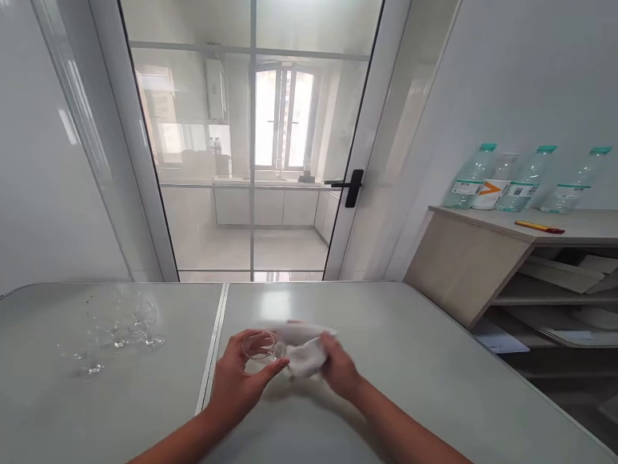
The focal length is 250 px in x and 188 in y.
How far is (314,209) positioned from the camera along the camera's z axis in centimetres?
313.8

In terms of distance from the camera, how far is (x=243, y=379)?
297 mm

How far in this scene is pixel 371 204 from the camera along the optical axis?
0.98 meters

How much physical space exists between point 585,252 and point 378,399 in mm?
842

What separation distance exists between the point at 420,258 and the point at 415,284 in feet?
0.38

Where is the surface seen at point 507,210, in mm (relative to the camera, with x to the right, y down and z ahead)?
(559, -76, 828)

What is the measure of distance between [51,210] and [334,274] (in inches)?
67.84

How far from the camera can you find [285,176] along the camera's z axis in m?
3.20

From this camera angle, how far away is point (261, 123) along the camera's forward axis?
3.09 metres

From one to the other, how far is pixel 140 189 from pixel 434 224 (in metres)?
0.98

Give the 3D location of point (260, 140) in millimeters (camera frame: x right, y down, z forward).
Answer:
(-596, -1427, 3095)

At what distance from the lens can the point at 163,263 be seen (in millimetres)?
977

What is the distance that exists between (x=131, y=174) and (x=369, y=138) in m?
0.82

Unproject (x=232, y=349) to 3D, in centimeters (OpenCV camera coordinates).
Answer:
(-11.0, 22.7, 32.6)

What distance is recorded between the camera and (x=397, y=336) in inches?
29.19

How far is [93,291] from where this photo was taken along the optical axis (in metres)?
0.61

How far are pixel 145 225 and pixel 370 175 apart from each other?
2.870 feet

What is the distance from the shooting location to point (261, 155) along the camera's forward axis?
10.475ft
